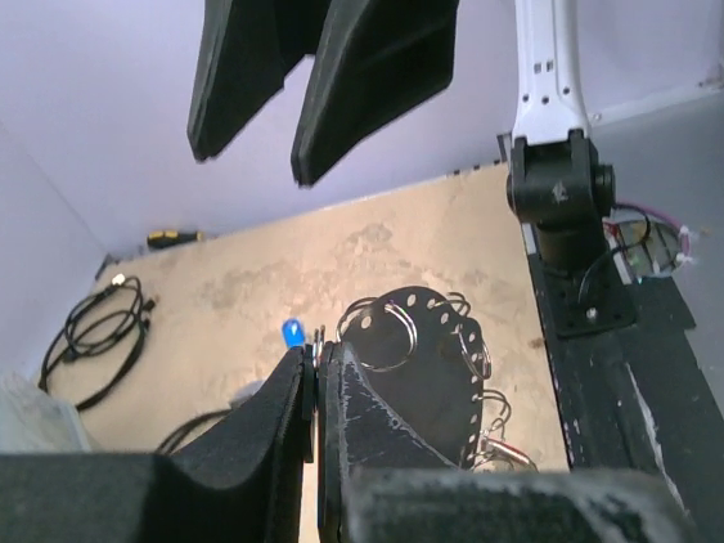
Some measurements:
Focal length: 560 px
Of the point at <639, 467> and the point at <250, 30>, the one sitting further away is the point at <639, 467>.
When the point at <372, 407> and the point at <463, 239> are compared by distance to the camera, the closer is the point at <372, 407>.
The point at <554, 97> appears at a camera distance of 0.47m.
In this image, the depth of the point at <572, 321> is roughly 0.52m.
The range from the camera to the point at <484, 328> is 0.57m.
